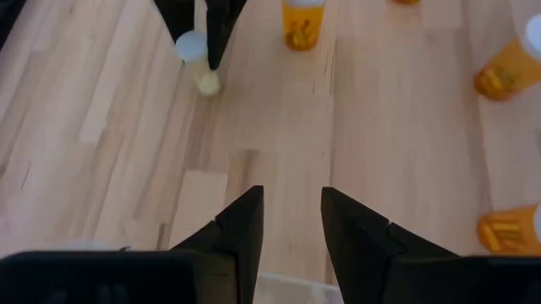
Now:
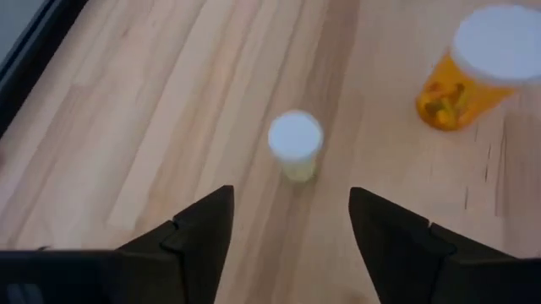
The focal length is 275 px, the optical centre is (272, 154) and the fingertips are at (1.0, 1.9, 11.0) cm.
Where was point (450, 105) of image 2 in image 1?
[301, 32]
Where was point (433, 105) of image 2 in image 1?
[291, 34]
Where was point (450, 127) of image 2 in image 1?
[302, 47]
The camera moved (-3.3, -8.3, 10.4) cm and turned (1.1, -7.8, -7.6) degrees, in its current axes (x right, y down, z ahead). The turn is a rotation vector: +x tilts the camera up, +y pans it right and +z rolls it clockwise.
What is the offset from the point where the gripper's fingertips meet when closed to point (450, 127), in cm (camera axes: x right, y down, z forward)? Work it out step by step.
In image 1: (302, 47)
Lens distortion: small
Without the rotation = (302, 47) rotated by (-1.1, 7.8, 7.6) degrees = (354, 58)
Shift in x = 354 - 450 = -96 px
Pixels from centre = 354 - 272 = 82 px
Depth = (focal length * move right - pixels from centre * move ahead) / shift = (275 * (-3.3) - 82 * 10.4) / (-96) = (-907.5 - 852.8) / (-96) = -1760.3 / (-96) = 18.3 cm
Right of the camera ≈ 12.0 cm
Down from the camera ≈ -1.9 cm
Offset = (right, down, depth) - fingertips = (12.0, -1.9, 18.3) - (1.0, 1.9, 11.0) = (11.0, -3.8, 7.3) cm
Between the fingers? no
